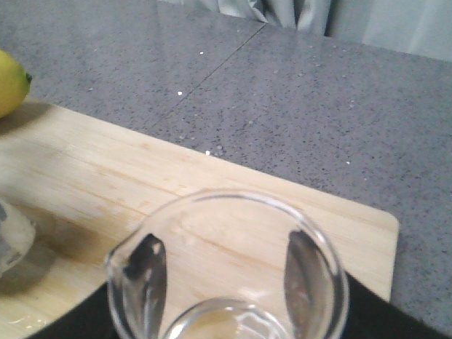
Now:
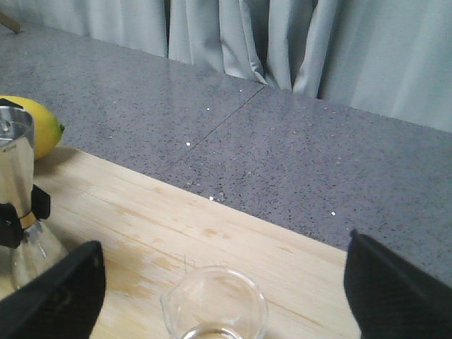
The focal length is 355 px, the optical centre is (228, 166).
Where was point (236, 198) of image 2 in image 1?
[237, 152]
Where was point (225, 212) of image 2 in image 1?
[223, 167]
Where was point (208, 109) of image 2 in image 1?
[201, 53]
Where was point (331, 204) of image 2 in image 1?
[345, 152]
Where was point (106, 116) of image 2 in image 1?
[86, 66]
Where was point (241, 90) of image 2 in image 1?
[238, 30]
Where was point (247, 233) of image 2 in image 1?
[250, 190]
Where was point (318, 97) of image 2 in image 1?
[326, 34]
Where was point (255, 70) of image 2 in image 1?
[254, 7]
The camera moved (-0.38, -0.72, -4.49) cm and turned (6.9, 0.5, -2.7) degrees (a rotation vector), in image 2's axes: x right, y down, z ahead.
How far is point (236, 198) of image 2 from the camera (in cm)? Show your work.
Same point in image 1: (237, 152)
Lens distortion: small
Without the rotation = (237, 152) rotated by (-6.9, -0.5, 2.7) degrees = (234, 195)
Parallax in y = 195 - 198 = -3 px, too small to triangulate
Estimated depth ≈ 35.4 cm
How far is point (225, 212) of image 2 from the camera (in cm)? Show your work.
Same point in image 1: (223, 167)
Lens distortion: small
Without the rotation = (223, 167) rotated by (-6.9, -0.5, 2.7) degrees = (219, 210)
Parallax in x = 219 - 225 = -6 px, too small to triangulate
Estimated depth ≈ 31.0 cm
